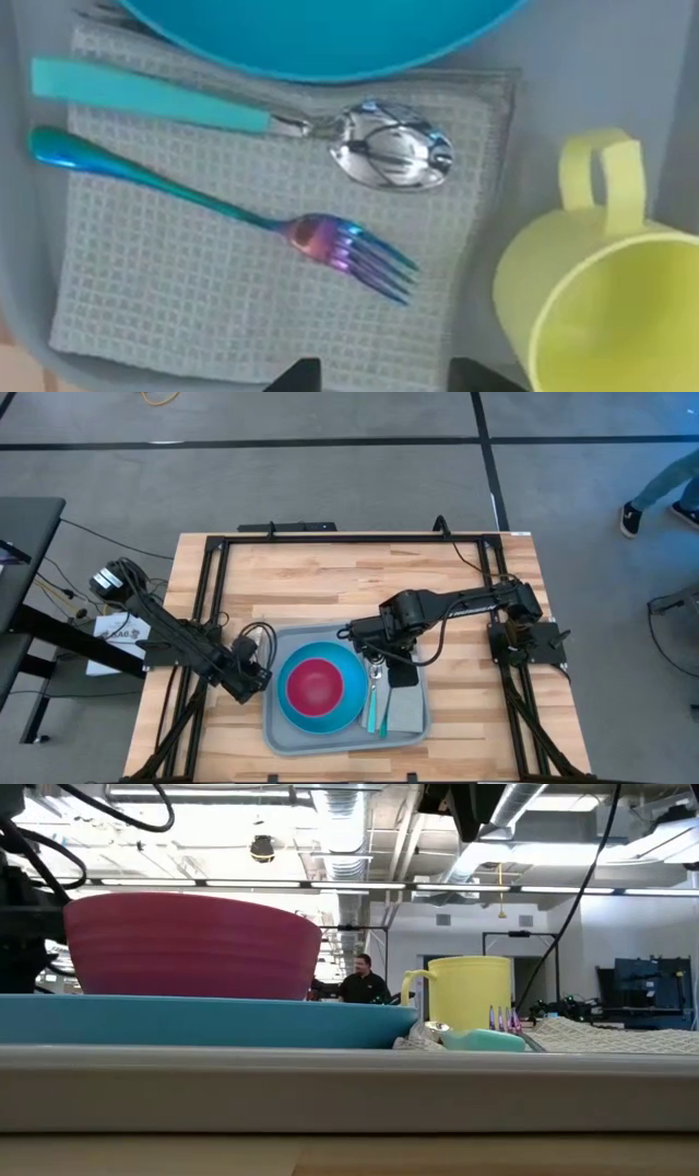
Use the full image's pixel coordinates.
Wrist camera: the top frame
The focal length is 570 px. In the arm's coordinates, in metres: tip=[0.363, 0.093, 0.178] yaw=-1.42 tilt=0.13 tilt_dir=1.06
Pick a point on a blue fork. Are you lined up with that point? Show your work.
Blue fork: at (223, 209)
Spot straight below the gripper: (389, 223)
Offset right in the image ≈ -0.079 m
Offset up in the image ≈ 0.005 m
Image right, in the arm's axes = (cos(yaw), sin(yaw)) = (cos(-1.42), sin(-1.42)) = (0.150, -0.989)
Image up, in the arm's axes = (-sin(yaw), cos(yaw)) = (0.989, 0.150)
Move = offset right * image right + offset up * image up = -0.079 * (0.150, -0.989) + 0.005 * (0.989, 0.150) = (-0.007, 0.079) m
Target = tip + move = (0.363, 0.093) + (-0.007, 0.079) = (0.356, 0.172) m
Length of the move = sqrt((-0.007)^2 + 0.079^2) = 0.079 m
Lined up (within 0.02 m)? 0.079 >= 0.02, so no
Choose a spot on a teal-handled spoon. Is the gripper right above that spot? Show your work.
Teal-handled spoon: at (242, 123)
Spot straight below the gripper: (389, 223)
Offset right in the image ≈ -0.068 m
Offset up in the image ≈ 0.046 m
Image right, in the arm's axes = (cos(yaw), sin(yaw)) = (cos(-1.42), sin(-1.42)) = (0.150, -0.989)
Image up, in the arm's axes = (-sin(yaw), cos(yaw)) = (0.989, 0.150)
Move = offset right * image right + offset up * image up = -0.068 * (0.150, -0.989) + 0.046 * (0.989, 0.150) = (0.035, 0.074) m
Target = tip + move = (0.363, 0.093) + (0.035, 0.074) = (0.398, 0.167) m
Length of the move = sqrt(0.035^2 + 0.074^2) = 0.082 m
Lined up (within 0.02 m)? 0.082 >= 0.02, so no
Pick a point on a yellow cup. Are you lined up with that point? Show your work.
Yellow cup: at (637, 342)
Spot straight below the gripper: (389, 223)
Offset right in the image ≈ 0.106 m
Offset up in the image ≈ -0.041 m
Image right, in the arm's axes = (cos(yaw), sin(yaw)) = (cos(-1.42), sin(-1.42)) = (0.150, -0.989)
Image up, in the arm's axes = (-sin(yaw), cos(yaw)) = (0.989, 0.150)
Move = offset right * image right + offset up * image up = 0.106 * (0.150, -0.989) + (-0.041) * (0.989, 0.150) = (-0.025, -0.111) m
Target = tip + move = (0.363, 0.093) + (-0.025, -0.111) = (0.338, -0.018) m
Length of the move = sqrt((-0.025)^2 + (-0.111)^2) = 0.114 m
Lined up (within 0.02 m)? 0.114 >= 0.02, so no
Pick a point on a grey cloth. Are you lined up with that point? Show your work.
Grey cloth: at (242, 296)
Spot straight below the gripper: (389, 223)
Offset right in the image ≈ -0.070 m
Offset up in the image ≈ -0.038 m
Image right, in the arm's axes = (cos(yaw), sin(yaw)) = (cos(-1.42), sin(-1.42)) = (0.150, -0.989)
Image up, in the arm's axes = (-sin(yaw), cos(yaw)) = (0.989, 0.150)
Move = offset right * image right + offset up * image up = -0.070 * (0.150, -0.989) + (-0.038) * (0.989, 0.150) = (-0.048, 0.064) m
Target = tip + move = (0.363, 0.093) + (-0.048, 0.064) = (0.315, 0.157) m
Length of the move = sqrt((-0.048)^2 + 0.064^2) = 0.080 m
Lined up (within 0.02 m)? 0.080 >= 0.02, so no
